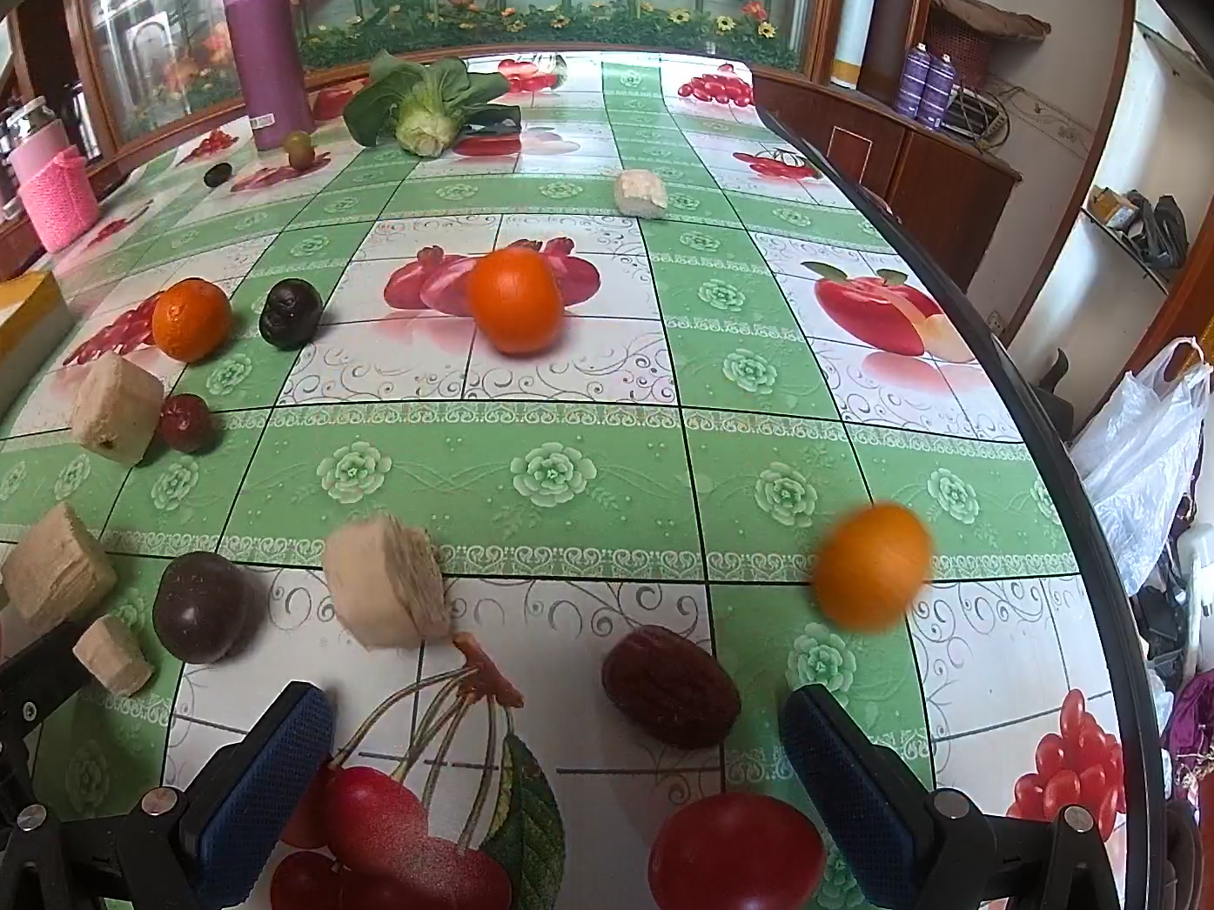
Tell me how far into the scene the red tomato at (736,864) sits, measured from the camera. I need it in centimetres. about 7.6cm
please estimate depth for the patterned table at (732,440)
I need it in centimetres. about 15.1cm
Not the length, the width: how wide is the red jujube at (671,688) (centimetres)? about 2.0cm
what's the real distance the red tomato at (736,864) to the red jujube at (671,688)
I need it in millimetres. about 36mm
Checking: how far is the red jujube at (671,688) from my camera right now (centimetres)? about 9.6cm
